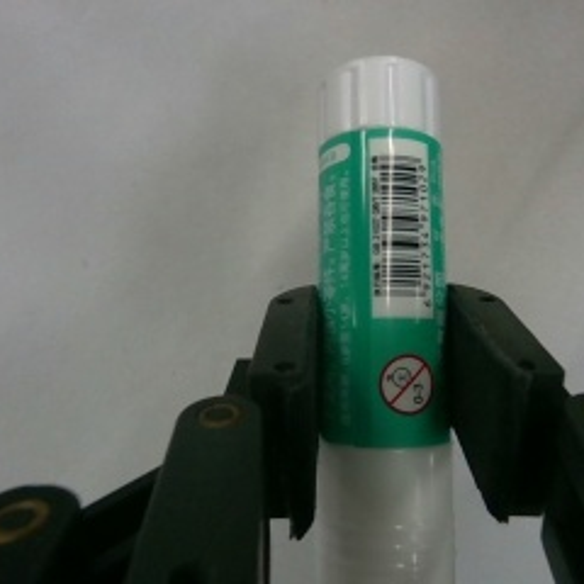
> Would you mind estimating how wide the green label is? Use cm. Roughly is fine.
about 2 cm
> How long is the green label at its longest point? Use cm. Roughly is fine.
about 5 cm
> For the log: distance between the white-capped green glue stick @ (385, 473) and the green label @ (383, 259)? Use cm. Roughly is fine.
about 3 cm
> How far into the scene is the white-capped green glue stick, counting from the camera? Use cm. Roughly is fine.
about 8 cm
